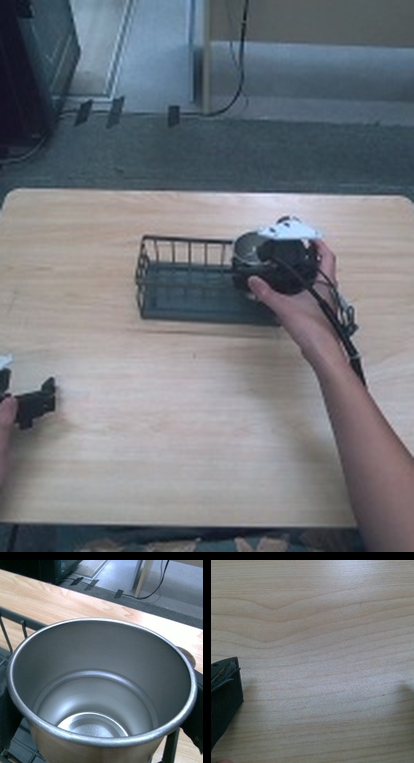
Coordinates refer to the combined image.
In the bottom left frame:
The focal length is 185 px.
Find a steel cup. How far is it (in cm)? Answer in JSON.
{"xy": [100, 690], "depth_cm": 11.9}
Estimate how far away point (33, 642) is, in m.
0.085
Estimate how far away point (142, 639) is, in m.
0.091
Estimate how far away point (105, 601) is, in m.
0.342
